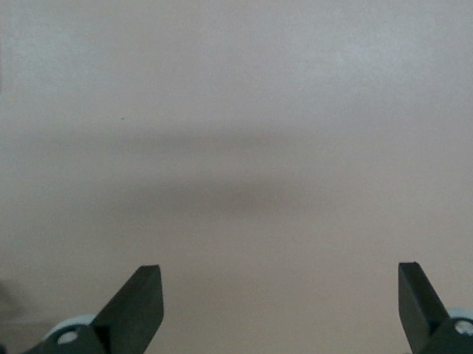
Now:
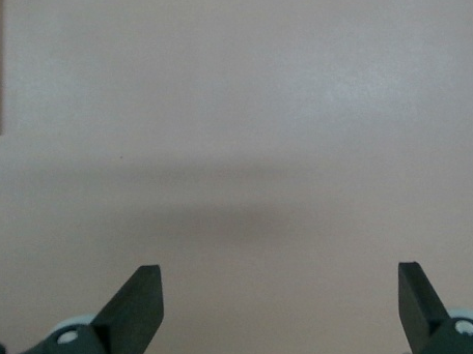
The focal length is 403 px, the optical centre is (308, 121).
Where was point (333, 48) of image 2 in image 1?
[344, 6]
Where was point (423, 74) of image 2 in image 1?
[439, 35]
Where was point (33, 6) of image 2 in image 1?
out of view
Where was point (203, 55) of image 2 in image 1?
[207, 12]
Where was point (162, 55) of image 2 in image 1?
[163, 11]
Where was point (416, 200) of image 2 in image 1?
[426, 167]
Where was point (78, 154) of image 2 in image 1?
[77, 115]
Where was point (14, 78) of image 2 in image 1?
[8, 34]
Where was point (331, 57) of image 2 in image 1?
[341, 16]
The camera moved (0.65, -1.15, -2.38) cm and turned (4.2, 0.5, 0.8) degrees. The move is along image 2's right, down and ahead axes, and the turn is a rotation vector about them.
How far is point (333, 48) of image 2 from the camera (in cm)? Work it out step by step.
Same point in image 1: (344, 6)
Lens distortion: small
With the camera's turn undone = (344, 6) rotated by (-4.2, -0.5, -0.8) degrees = (338, 37)
Disparity in y = 37 − 48 = -11 px
Pixels from centre = 37 − 121 = -84 px
Depth = (focal length × move down − pixels from centre × move ahead) ÷ disparity = (403 × (-1.15) − (-84) × (-2.38)) ÷ (-11) = (-463.45 − 199.92) ÷ (-11) = -663.37 ÷ (-11) = 60.3 cm
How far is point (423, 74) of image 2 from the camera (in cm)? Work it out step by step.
Same point in image 1: (439, 35)
Lens distortion: small
With the camera's turn undone = (439, 35) rotated by (-4.2, -0.5, -0.8) degrees = (432, 64)
Disparity in y = 64 − 74 = -10 px
Pixels from centre = 64 − 121 = -57 px
Depth = (focal length × move down − pixels from centre × move ahead) ÷ disparity = (403 × (-1.15) − (-57) × (-2.38)) ÷ (-10) = (-463.45 − 135.66) ÷ (-10) = -599.11 ÷ (-10) = 59.9 cm
